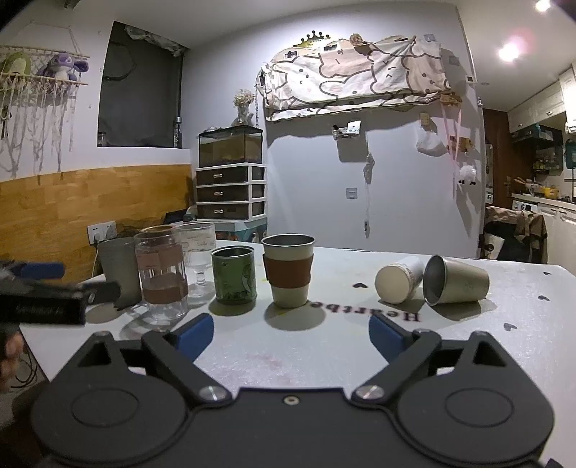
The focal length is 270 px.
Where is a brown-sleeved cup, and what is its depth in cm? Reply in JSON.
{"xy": [288, 275], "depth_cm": 39.9}
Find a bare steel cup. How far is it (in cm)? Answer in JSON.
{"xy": [455, 284], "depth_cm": 35.4}
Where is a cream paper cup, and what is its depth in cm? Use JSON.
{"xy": [396, 283], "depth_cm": 40.0}
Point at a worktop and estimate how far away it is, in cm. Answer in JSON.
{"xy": [324, 346], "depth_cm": 31.4}
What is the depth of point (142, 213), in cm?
129.9
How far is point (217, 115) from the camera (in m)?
1.460
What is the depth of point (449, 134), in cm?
101.5
